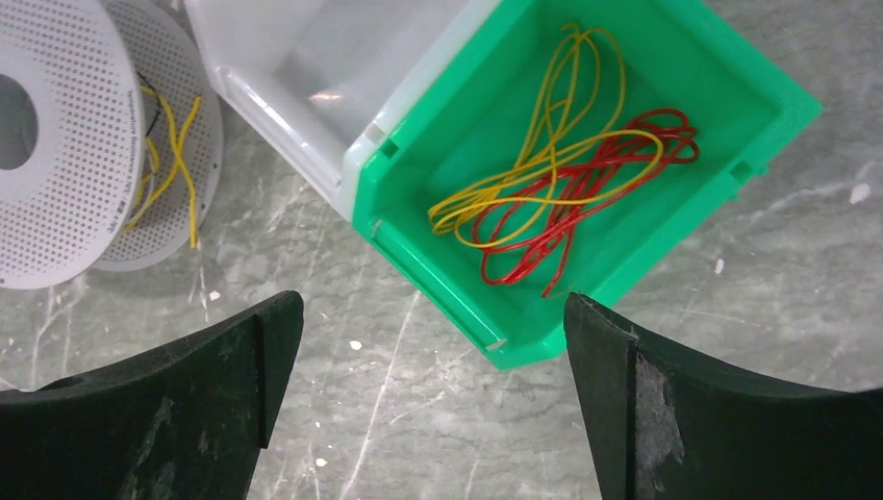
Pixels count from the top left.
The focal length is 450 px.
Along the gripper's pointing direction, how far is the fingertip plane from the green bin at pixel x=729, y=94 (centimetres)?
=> ~8.5 centimetres
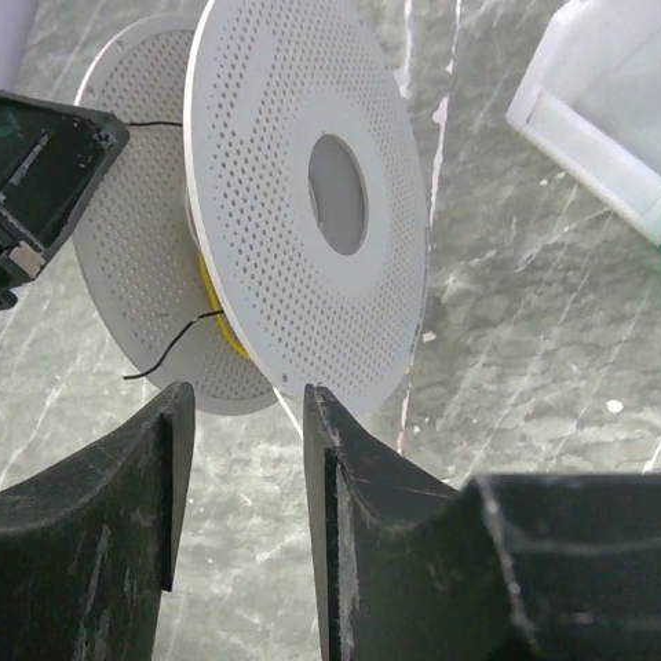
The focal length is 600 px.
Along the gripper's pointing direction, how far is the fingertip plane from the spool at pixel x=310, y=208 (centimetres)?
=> ~11.2 centimetres
